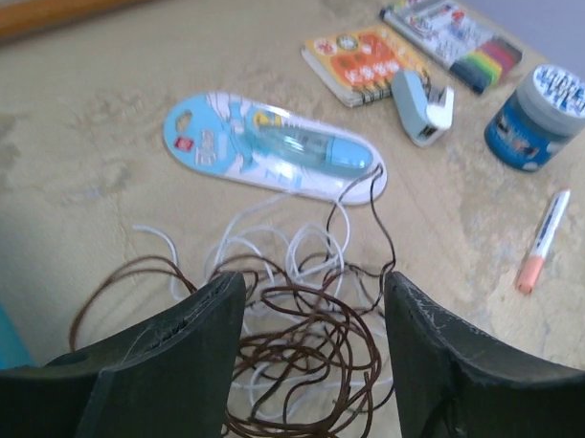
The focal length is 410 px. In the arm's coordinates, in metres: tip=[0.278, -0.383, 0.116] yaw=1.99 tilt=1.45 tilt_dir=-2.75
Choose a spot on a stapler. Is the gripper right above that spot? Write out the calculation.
Stapler: pixel (422, 103)
Going straight down, the gripper lands at: (276, 361)
Offset right in the picture ≈ 0.100 m
Offset up in the picture ≈ 0.205 m
Picture right, in the arm's axes = (cos(yaw), sin(yaw)) = (cos(1.99), sin(1.99)) = (-0.407, 0.913)
Picture up, in the arm's axes = (-sin(yaw), cos(yaw)) = (-0.913, -0.407)
Move = offset right × picture right + offset up × picture up = 0.100 × (-0.407, 0.913) + 0.205 × (-0.913, -0.407) = (-0.228, 0.008) m
Goal = tip + move = (0.278, -0.383) + (-0.228, 0.008) = (0.050, -0.375) m
Length of the move = √((-0.228)² + 0.008²) = 0.228 m
Lined up (within 0.02 m)? 0.228 ≥ 0.02, so no
